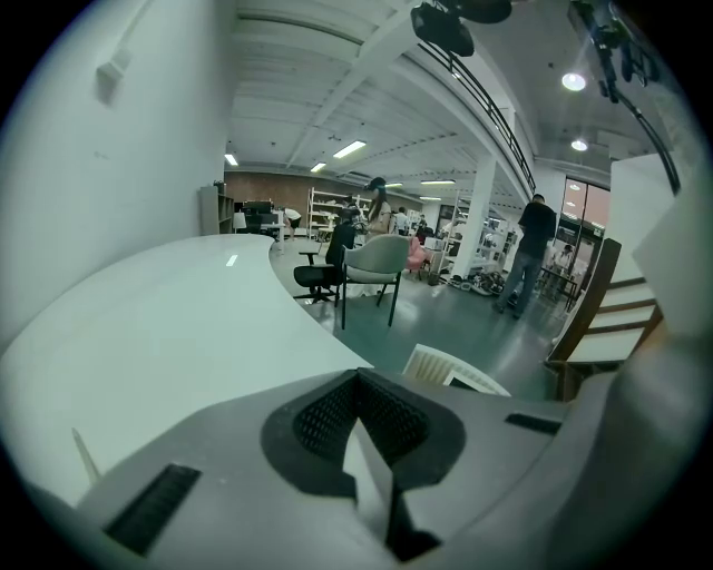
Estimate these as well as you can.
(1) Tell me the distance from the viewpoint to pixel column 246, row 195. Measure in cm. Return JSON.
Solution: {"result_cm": 444.6}
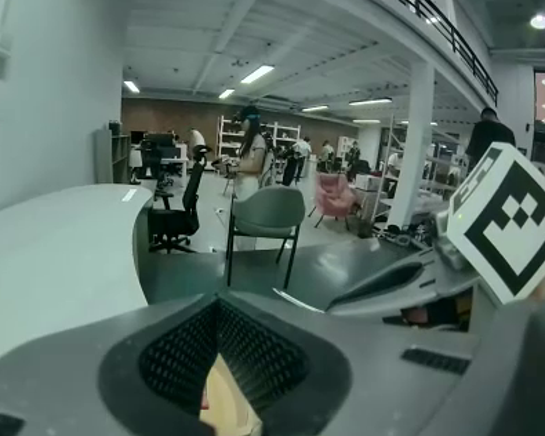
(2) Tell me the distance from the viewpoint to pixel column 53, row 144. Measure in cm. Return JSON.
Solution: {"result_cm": 61.0}
